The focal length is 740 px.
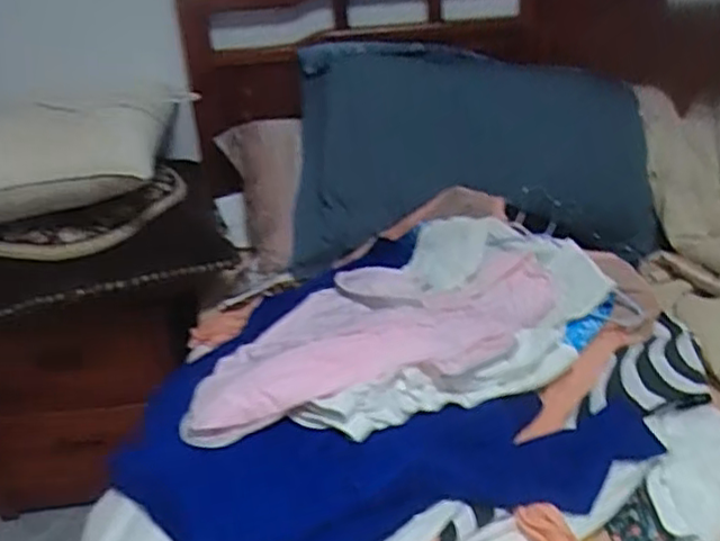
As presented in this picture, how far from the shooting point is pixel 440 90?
1.282 meters

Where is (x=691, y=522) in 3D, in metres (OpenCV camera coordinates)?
(0.408, 0.310, 0.898)

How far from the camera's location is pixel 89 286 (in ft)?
4.163

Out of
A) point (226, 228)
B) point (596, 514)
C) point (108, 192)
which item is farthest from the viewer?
point (226, 228)

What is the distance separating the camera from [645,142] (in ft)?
4.513

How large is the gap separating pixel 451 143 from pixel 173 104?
568 mm

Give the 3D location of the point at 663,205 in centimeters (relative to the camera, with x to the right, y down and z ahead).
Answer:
(56.8, -12.2, 137.5)

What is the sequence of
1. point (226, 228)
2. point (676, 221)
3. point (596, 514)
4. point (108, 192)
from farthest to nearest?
point (226, 228) → point (676, 221) → point (108, 192) → point (596, 514)

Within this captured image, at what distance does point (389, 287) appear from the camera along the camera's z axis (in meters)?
1.231

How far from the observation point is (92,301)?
1294mm

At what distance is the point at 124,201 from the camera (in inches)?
51.31

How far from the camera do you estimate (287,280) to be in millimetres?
1349

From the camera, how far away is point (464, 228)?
1255 millimetres

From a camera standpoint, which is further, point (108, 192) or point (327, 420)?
point (108, 192)

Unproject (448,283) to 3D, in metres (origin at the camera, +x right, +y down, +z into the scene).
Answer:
(0.148, 0.023, 1.229)

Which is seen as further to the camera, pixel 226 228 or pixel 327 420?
pixel 226 228

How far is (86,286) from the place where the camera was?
126.6 centimetres

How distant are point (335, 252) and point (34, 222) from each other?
1.715 ft

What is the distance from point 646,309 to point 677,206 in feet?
1.118

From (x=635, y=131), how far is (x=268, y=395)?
0.866 m

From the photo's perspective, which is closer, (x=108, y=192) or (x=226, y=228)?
(x=108, y=192)

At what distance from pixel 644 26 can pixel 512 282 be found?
713 millimetres

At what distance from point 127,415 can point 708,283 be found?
1.170 metres
